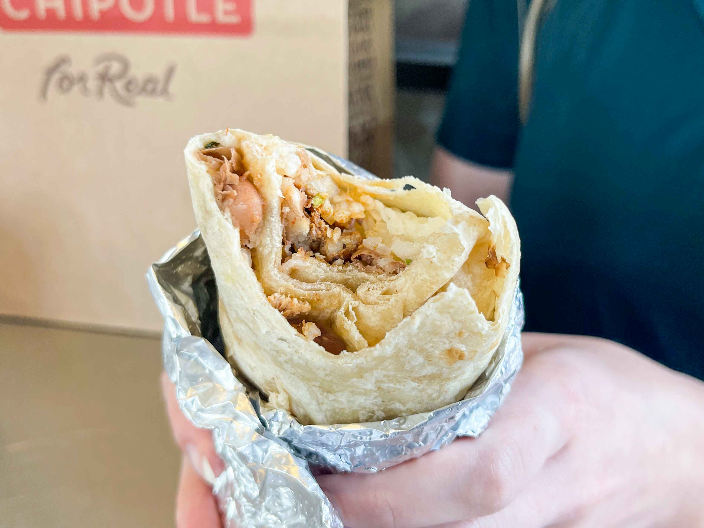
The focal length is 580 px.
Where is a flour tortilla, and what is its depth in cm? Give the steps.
Position in the image: (364, 309)
Endpoints: (207, 244), (497, 343)
Size in pixels = √((497 - 207)² + (343 - 244)²) = 306 px
Actual size ≈ 7.5 cm
Distance from the camera = focal length · actual size / size in pixels = 580 · 7.5 / 306 = 14.2 cm
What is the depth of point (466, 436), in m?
0.162
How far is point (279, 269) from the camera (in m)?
0.145
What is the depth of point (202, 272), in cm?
18.7
